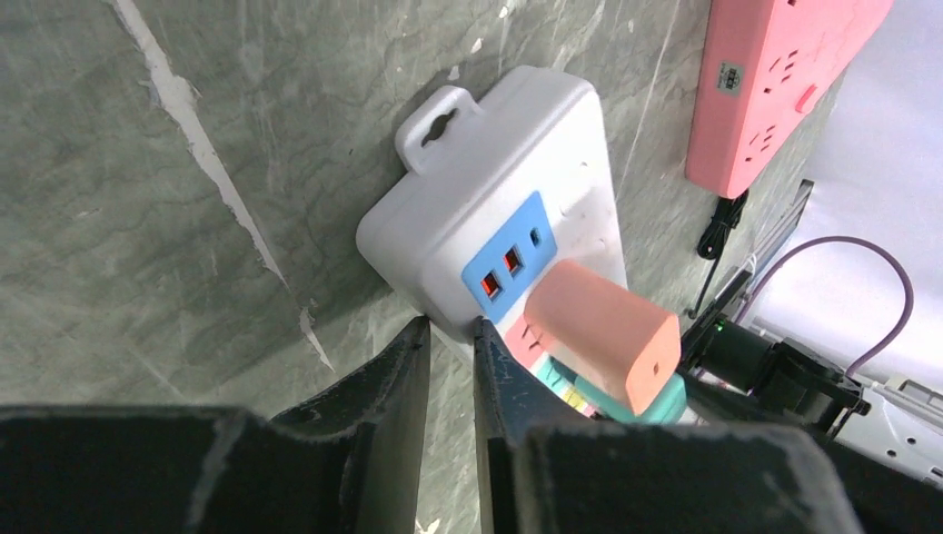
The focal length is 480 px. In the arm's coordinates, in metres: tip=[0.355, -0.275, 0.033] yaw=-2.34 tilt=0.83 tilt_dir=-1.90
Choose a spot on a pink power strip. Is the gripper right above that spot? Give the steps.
Pink power strip: at (784, 43)
Spot straight below the gripper: (450, 326)
Gap right in the image ~ 0.201 m
Gap up in the image ~ 0.065 m
Image right, in the arm's axes = (cos(yaw), sin(yaw)) = (cos(-2.34), sin(-2.34)) = (-0.696, -0.718)
Image up, in the arm's axes = (-sin(yaw), cos(yaw)) = (0.718, -0.696)
Move = gap right * image right + gap up * image up = 0.201 * (-0.696, -0.718) + 0.065 * (0.718, -0.696) = (-0.093, -0.190) m
New position = tip + move = (0.355, -0.275) + (-0.093, -0.190) = (0.262, -0.465) m
Length of the move = sqrt((-0.093)**2 + (-0.190)**2) = 0.212 m
Lined up (within 0.02 m)? 0.212 >= 0.02, so no
